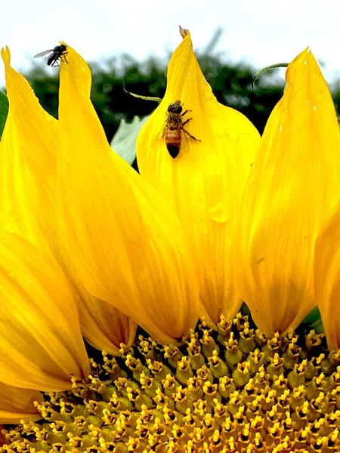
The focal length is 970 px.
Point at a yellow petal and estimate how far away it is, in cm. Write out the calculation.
Pixel: (119, 221)
Endpoints: (60, 65), (169, 339)
Span in pixels = sqrt((169 - 60)**2 + (339 - 65)**2) = 295 px
True span ~ 6.6 cm
Distance = focal length * true span / span in pixels = 970 * 6.6 / 295 = 21.7 cm
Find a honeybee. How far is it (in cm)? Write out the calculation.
Pixel: (175, 127)
Endpoints: (173, 158), (177, 100)
Span in pixels = sqrt((177 - 173)**2 + (158 - 100)**2) = 58 px
True span ~ 1.3 cm
Distance = focal length * true span / span in pixels = 970 * 1.3 / 58 = 21.7 cm
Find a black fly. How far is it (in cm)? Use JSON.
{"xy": [54, 54], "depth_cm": 22.2}
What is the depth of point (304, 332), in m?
0.233
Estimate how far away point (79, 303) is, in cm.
23.0
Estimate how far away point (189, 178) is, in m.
0.223
